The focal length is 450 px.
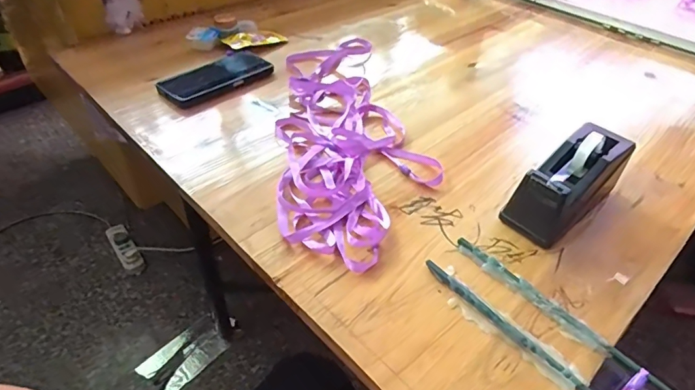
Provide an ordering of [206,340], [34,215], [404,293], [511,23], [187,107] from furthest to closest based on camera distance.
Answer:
1. [34,215]
2. [206,340]
3. [511,23]
4. [187,107]
5. [404,293]

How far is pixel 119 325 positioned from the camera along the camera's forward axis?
1.23 meters

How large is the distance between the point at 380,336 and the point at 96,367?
1.05 m

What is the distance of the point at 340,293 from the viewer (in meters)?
0.40

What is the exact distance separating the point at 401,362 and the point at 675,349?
1201mm

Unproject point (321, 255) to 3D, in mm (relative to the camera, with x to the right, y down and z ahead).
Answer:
(-25, 58, 432)

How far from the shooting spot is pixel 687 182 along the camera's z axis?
54.8cm

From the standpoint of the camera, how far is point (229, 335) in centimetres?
120.2

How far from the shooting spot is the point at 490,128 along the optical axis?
24.36 inches

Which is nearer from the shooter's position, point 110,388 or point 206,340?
point 110,388

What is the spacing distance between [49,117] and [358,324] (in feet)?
7.17

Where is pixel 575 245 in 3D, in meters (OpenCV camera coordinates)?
(0.232, 0.052, 0.460)

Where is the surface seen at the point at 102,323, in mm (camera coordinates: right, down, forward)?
(-665, 351, 1230)

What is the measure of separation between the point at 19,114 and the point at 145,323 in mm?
1435

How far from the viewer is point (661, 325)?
1202 mm

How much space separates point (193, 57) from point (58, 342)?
0.89m

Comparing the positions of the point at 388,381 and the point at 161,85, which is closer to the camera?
the point at 388,381

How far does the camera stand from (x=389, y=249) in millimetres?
443

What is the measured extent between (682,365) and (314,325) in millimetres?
1245

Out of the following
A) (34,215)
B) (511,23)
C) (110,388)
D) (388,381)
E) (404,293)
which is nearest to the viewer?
(388,381)

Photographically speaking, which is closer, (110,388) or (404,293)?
(404,293)

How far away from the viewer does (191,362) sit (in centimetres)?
113.0

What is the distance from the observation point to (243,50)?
29.27 inches
